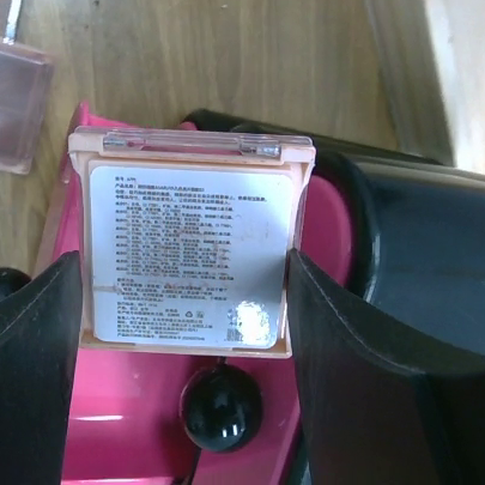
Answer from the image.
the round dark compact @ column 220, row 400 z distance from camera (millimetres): 163
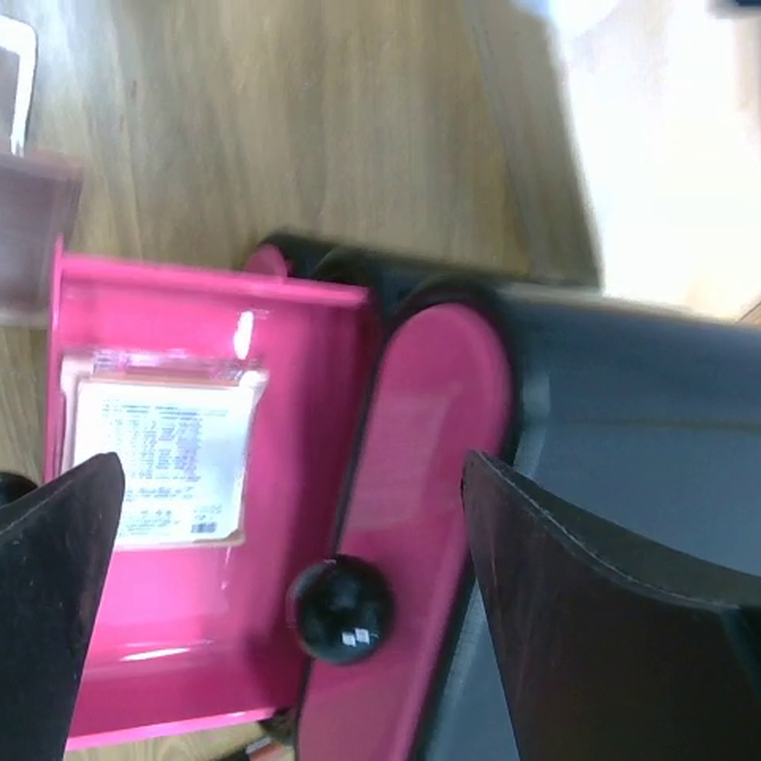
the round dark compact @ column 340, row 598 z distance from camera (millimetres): 170
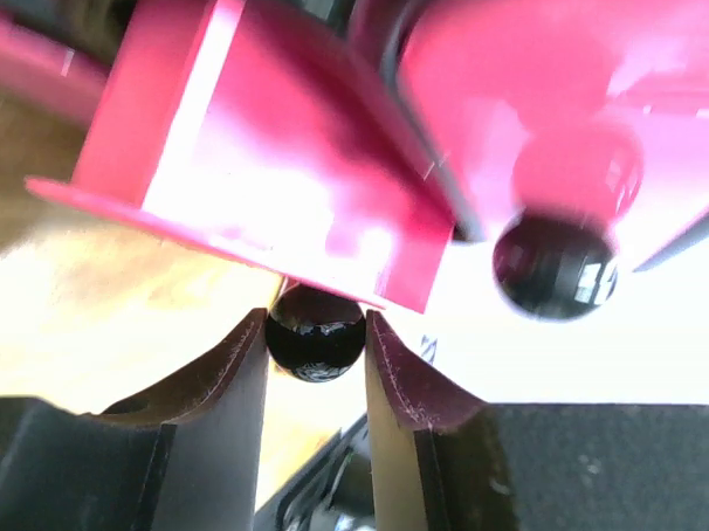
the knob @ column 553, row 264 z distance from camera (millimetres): 112
